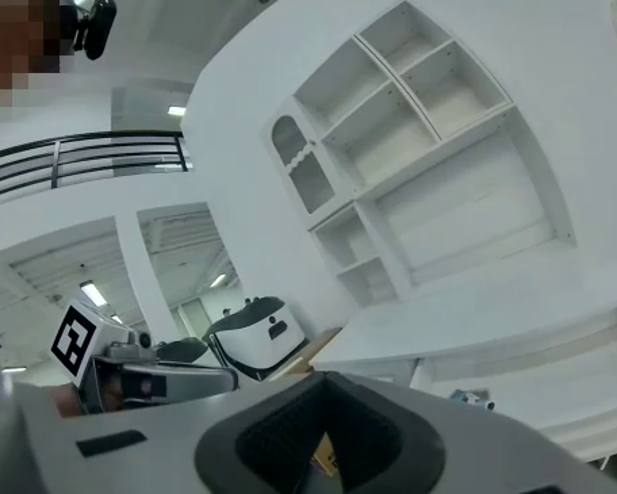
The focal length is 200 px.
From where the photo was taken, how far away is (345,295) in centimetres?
101.0

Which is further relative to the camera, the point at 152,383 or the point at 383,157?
the point at 383,157

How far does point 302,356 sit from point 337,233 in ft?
2.406

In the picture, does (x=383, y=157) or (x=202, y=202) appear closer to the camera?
(x=383, y=157)

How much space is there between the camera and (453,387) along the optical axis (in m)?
0.377

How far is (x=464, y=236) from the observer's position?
0.786m

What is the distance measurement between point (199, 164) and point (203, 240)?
162.0cm

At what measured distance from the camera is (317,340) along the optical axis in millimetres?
1251

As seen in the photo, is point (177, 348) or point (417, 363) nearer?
point (417, 363)

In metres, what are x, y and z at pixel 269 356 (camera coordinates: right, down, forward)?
(-0.248, 0.671, 1.148)

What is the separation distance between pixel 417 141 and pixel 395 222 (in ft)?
1.349

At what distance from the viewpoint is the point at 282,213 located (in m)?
1.498

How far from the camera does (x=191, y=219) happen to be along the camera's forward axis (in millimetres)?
2687

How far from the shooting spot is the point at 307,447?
0.072 metres

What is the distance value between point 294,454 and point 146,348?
0.672 feet

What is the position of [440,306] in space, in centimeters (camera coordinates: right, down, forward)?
(45.4, 19.9, 60.2)

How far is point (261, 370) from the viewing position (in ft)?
3.591
